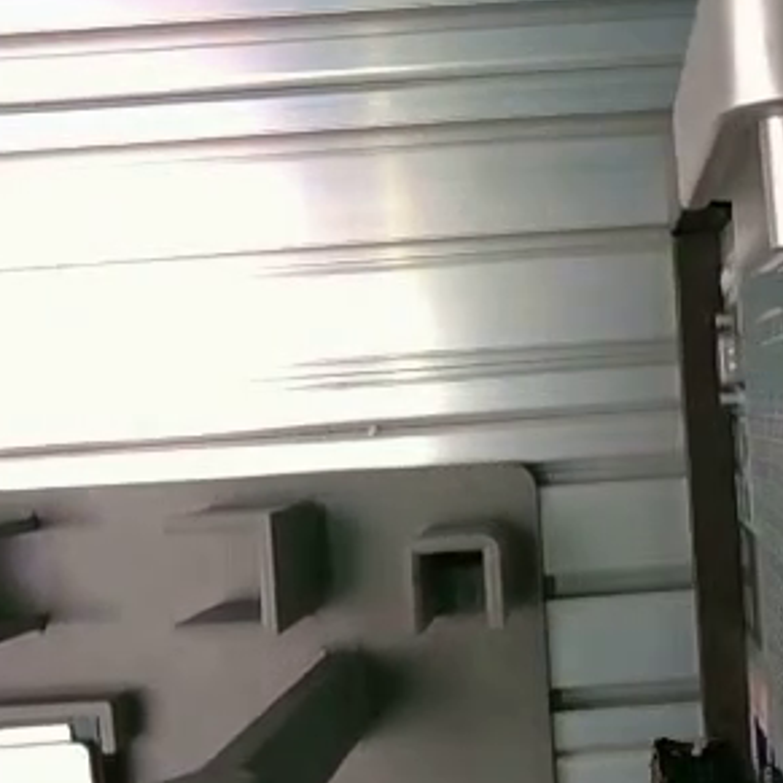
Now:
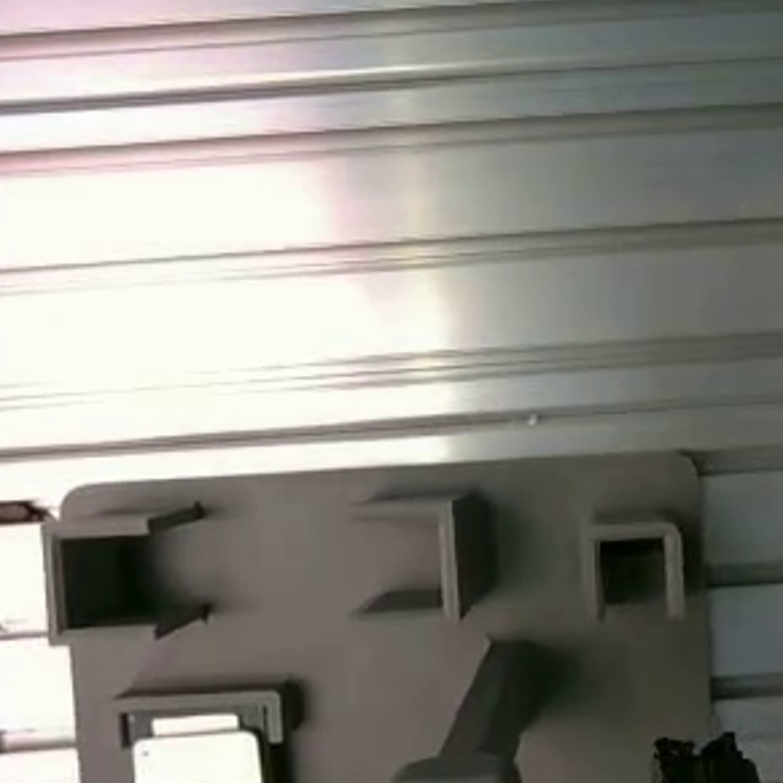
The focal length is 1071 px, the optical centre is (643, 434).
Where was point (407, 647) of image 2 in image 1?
[244, 657]
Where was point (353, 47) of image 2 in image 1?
[191, 57]
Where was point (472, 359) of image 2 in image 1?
[320, 369]
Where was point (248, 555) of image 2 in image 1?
[86, 566]
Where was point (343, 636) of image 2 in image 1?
[178, 646]
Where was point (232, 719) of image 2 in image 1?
[64, 731]
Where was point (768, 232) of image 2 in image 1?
[607, 242]
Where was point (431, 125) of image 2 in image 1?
[269, 135]
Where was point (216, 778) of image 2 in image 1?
out of view
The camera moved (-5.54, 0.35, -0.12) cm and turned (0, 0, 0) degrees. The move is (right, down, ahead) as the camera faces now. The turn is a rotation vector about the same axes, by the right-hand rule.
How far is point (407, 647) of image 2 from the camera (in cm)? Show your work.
In image 1: (244, 657)
Lens distortion: small
Without the rotation = (244, 657) rotated by (0, 0, 0) degrees = (244, 657)
Shift in x = 244 - 407 = -163 px
Pixels from centre = 244 - 643 = -399 px
Depth = (focal length · move right - pixels from centre · move ahead) / shift = (1071 · (-5.54) - (-399) · (-0.12)) / (-163) = (-5933.34 - 47.88) / (-163) = -5981.22 / (-163) = 36.7 cm
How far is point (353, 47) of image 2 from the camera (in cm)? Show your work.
In image 1: (191, 57)
Lens distortion: small
Without the rotation = (191, 57) rotated by (0, 0, 0) degrees = (191, 57)
Shift in x = 191 - 353 = -162 px
Pixels from centre = 191 - 643 = -452 px
Depth = (focal length · move right - pixels from centre · move ahead) / shift = (1071 · (-5.54) - (-452) · (-0.12)) / (-162) = (-5933.34 - 54.24) / (-162) = -5987.58 / (-162) = 37.0 cm
